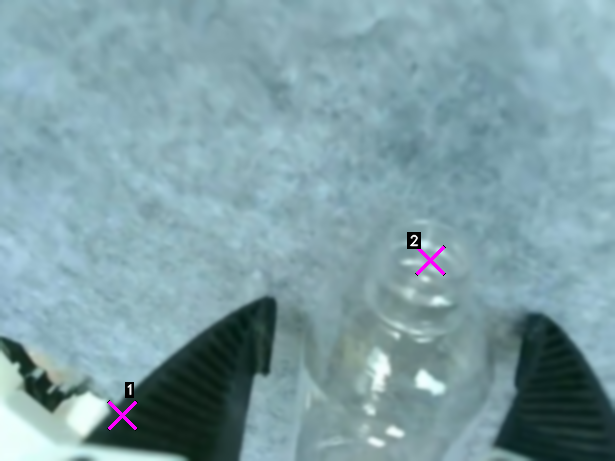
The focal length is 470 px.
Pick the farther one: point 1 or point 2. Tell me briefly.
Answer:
Given point 1 and point 2, the farther one from the lens is point 2.
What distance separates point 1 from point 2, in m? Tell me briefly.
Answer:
A straight line from point 1 to point 2 would be 0.071 meters long.
